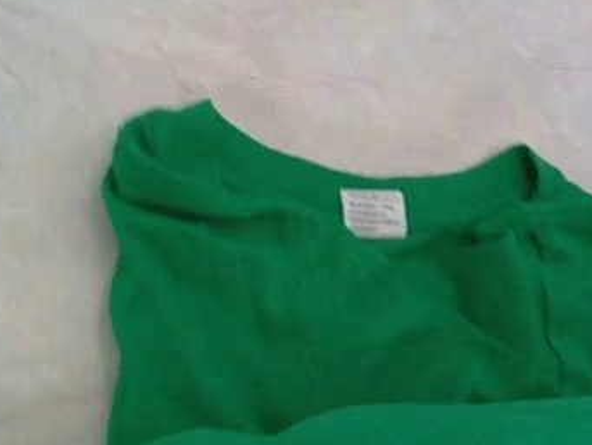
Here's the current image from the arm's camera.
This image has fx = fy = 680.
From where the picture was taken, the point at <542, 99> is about 37 centimetres away.
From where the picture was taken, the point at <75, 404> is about 22 centimetres away.
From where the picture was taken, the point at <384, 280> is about 28 centimetres away.
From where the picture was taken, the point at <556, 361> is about 31 centimetres away.
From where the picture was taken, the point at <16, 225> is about 23 centimetres away.
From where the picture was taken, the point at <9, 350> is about 22 centimetres away.
